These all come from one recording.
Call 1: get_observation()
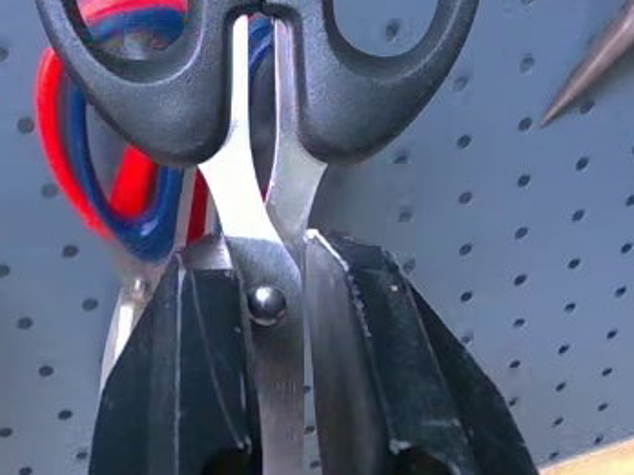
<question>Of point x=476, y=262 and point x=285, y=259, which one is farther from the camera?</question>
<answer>point x=476, y=262</answer>
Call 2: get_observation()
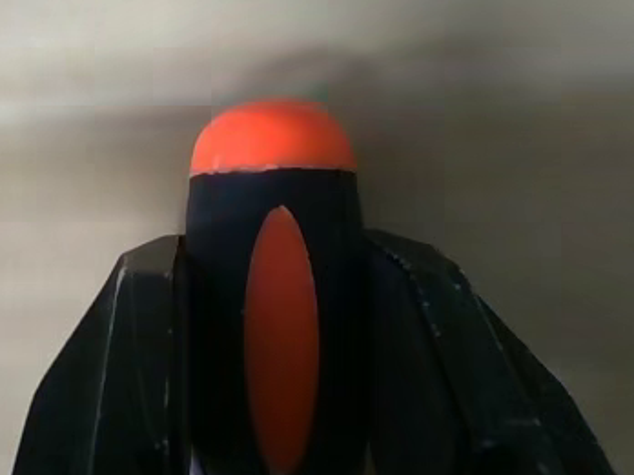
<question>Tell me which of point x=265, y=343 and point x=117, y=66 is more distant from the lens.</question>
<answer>point x=117, y=66</answer>
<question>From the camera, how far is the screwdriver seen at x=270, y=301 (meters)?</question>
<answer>0.089m</answer>
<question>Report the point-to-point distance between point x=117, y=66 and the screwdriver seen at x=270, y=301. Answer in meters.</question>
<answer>0.052m</answer>
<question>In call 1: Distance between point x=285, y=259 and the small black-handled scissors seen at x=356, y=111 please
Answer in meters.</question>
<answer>0.023m</answer>
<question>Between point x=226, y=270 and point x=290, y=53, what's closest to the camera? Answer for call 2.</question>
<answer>point x=226, y=270</answer>
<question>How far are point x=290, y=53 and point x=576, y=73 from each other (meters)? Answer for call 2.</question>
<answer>0.042m</answer>
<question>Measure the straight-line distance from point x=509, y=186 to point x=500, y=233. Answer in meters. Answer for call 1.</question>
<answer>0.021m</answer>
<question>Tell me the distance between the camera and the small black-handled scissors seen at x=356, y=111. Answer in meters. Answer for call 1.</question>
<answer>0.102m</answer>
